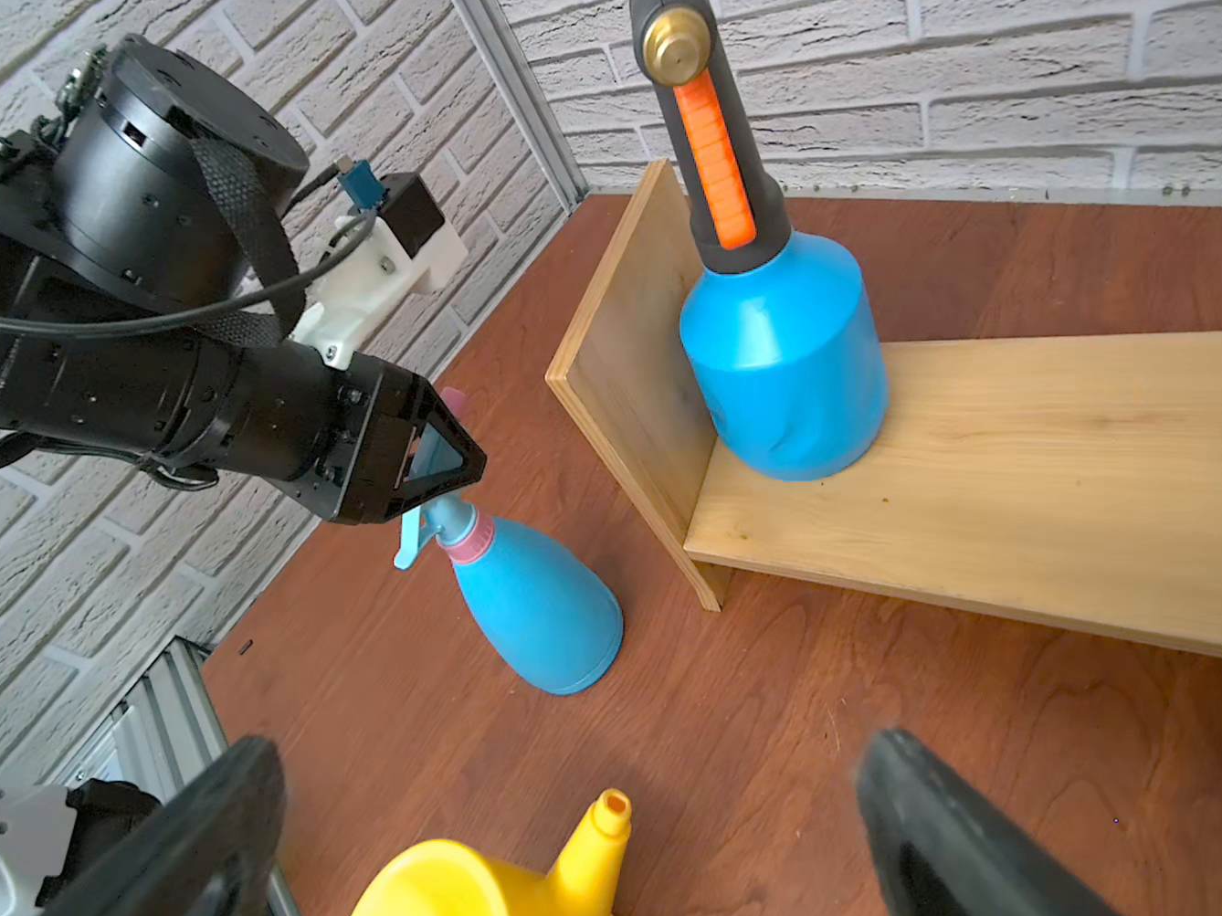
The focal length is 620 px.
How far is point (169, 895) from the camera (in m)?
0.070
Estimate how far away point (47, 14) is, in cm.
49.9
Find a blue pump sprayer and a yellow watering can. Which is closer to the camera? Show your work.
Blue pump sprayer: pixel (543, 605), depth ≈ 38.3 cm
Yellow watering can: pixel (452, 914), depth ≈ 25.9 cm
Compare the depths: 25.9 < 38.3
Answer: yellow watering can
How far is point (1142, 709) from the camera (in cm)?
29.1
